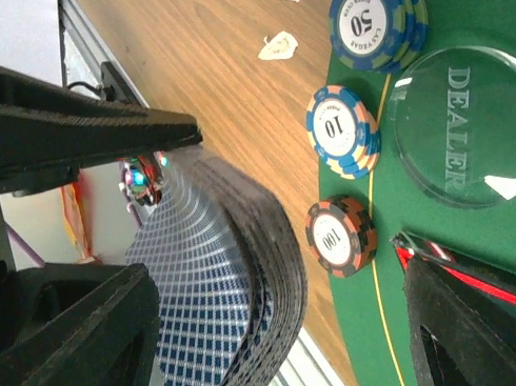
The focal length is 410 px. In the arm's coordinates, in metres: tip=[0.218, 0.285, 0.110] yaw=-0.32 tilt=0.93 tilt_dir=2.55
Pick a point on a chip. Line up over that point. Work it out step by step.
Chip: at (340, 230)
Where the gripper would land: (282, 284)
Error right in the picture ≈ -0.063 m (measured in the arm's xy plane; from this camera angle, the point appears right of the landing spot)
Error up in the picture ≈ -0.036 m (measured in the arm's xy plane; from this camera angle, the point appears above the landing spot)
Picture right, in the arm's axes = (cos(yaw), sin(yaw)) = (cos(-0.32), sin(-0.32)) = (0.949, -0.315)
Picture up, in the arm's axes = (-sin(yaw), cos(yaw)) = (0.315, 0.949)
Move = error right · picture right + error up · picture up = -0.063 · (0.949, -0.315) + (-0.036) · (0.315, 0.949) = (-0.071, -0.014) m
New position = tip + move = (0.218, 0.285) + (-0.071, -0.014) = (0.147, 0.271) m
Distance to move = √((-0.071)² + (-0.014)²) = 0.072 m
Lined up already (within 0.02 m)? 0.072 ≥ 0.02, so no
